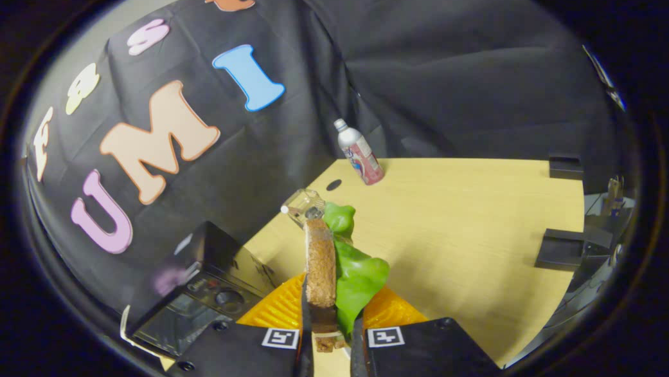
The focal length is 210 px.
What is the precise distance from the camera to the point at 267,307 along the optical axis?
0.278 feet

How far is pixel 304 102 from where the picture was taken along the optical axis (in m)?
0.747

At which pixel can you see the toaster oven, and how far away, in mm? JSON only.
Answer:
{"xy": [201, 296], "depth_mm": 172}

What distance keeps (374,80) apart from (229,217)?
2.869 ft

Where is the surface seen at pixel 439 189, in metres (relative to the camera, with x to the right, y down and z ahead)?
(0.205, 0.002, 0.375)

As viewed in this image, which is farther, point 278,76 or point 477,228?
point 278,76

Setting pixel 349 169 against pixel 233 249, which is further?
pixel 349 169

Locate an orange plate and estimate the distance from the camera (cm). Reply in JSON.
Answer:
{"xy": [394, 310], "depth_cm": 8.3}

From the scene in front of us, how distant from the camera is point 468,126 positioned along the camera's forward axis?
68.4 cm

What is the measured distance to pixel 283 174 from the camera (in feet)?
2.444

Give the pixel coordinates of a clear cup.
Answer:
[304,202]

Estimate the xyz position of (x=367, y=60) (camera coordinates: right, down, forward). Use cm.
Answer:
(14.3, -63.7, 75.1)

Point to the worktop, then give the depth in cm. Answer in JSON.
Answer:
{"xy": [464, 239], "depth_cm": 25.6}

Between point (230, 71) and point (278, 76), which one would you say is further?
point (278, 76)

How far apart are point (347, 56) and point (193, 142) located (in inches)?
30.52

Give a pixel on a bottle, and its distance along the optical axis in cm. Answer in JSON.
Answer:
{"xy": [359, 154], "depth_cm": 49.1}

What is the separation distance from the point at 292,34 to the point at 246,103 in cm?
44.4

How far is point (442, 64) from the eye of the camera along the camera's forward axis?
1.834 feet

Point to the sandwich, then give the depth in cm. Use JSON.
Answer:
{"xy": [330, 272], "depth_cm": 10.0}

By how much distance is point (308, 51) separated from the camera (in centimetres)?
73.2

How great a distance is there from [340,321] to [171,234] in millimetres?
714

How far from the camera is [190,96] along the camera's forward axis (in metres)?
0.521

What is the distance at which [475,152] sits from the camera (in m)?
0.743
